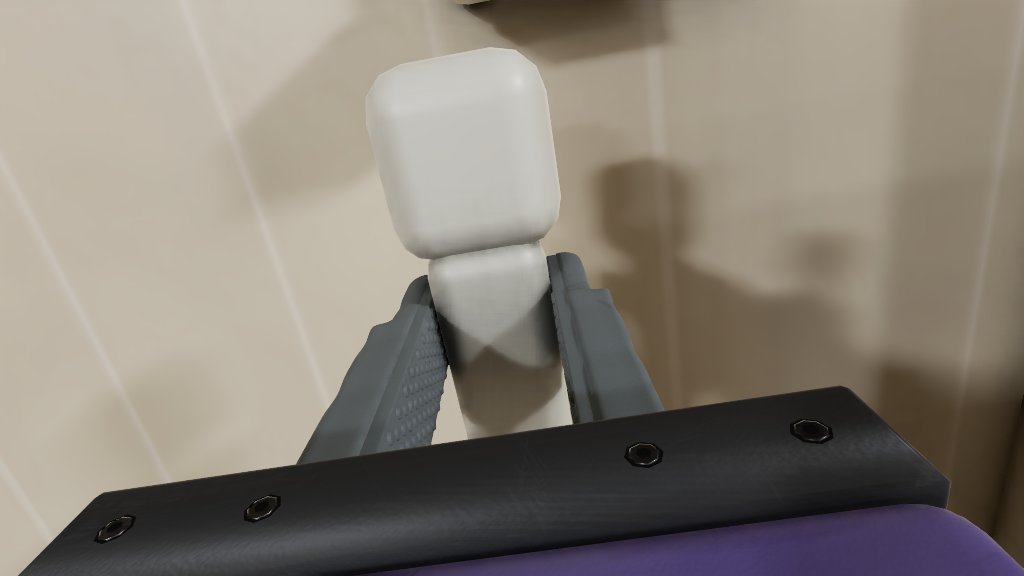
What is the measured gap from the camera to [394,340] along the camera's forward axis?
0.446ft

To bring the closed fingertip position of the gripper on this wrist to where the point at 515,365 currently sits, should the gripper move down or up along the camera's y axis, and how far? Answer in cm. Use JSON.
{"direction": "down", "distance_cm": 2.1}

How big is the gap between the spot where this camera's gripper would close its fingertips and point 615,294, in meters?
0.19

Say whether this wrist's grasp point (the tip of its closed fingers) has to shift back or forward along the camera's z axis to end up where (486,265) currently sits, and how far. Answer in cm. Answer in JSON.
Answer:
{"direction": "back", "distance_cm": 3.7}

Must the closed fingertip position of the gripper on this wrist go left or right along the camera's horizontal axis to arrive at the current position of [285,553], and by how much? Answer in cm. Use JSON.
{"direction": "left", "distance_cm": 2.2}

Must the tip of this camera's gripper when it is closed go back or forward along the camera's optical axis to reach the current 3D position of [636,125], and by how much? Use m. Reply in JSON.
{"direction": "forward", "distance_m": 0.133}

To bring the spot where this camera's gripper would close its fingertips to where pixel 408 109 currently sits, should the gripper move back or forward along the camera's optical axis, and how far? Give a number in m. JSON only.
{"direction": "back", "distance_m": 0.054}

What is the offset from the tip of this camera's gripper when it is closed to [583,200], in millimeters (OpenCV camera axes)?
(50, -59, 150)

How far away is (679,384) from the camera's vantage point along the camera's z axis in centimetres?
38.6

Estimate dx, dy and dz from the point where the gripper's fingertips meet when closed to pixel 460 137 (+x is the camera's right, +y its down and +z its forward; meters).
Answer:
(-0.009, -0.041, -0.052)

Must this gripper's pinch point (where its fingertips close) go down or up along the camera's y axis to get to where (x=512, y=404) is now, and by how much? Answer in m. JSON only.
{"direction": "down", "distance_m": 0.034}

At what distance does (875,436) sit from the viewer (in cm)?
6.3

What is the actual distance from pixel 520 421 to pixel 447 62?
10.7 centimetres

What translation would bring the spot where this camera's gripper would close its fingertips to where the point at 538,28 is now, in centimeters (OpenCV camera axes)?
(2.0, -15.0, 11.4)

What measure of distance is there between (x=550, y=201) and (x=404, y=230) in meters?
0.04

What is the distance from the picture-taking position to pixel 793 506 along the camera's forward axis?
0.184 feet

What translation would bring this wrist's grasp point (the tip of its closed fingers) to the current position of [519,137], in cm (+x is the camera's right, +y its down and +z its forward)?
(0.6, -4.1, -5.1)

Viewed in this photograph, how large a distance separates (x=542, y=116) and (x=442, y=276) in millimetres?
51

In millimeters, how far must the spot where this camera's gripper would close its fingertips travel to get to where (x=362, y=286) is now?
197

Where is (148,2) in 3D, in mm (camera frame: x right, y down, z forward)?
(-203, -160, 294)
